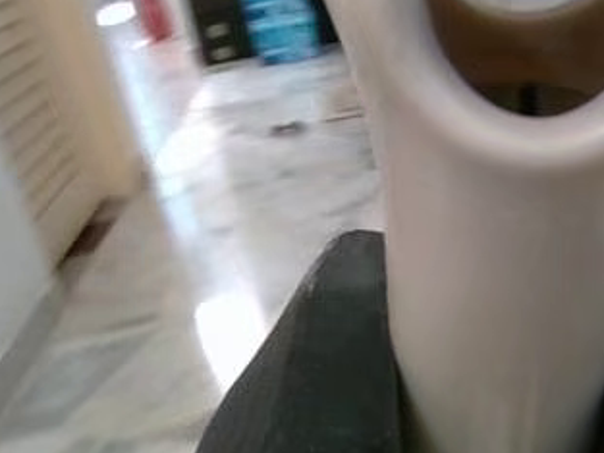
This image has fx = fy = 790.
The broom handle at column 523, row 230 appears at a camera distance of 5.5 cm.
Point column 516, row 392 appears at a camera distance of 6.4 cm.
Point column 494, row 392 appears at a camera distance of 6.4 cm.
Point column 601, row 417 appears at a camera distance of 6.9 cm.
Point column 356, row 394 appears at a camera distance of 6.3 cm.
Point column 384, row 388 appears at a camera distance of 6.4 cm.
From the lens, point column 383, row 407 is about 6.2 cm away.
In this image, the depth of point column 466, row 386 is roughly 6.5 cm.
